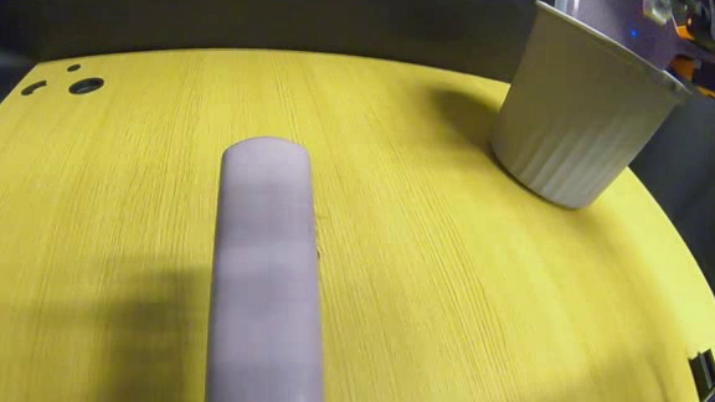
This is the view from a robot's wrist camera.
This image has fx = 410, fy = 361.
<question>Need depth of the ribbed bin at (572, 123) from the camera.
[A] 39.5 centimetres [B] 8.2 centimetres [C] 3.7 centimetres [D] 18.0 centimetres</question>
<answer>A</answer>
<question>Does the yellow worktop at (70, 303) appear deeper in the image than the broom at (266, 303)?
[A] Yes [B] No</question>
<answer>A</answer>
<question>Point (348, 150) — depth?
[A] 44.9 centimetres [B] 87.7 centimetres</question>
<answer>A</answer>
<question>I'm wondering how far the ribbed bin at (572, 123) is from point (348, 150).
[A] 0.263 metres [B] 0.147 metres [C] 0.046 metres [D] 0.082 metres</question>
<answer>A</answer>
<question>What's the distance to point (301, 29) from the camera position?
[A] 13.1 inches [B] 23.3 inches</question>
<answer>B</answer>
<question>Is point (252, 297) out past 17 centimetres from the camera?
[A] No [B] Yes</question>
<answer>A</answer>
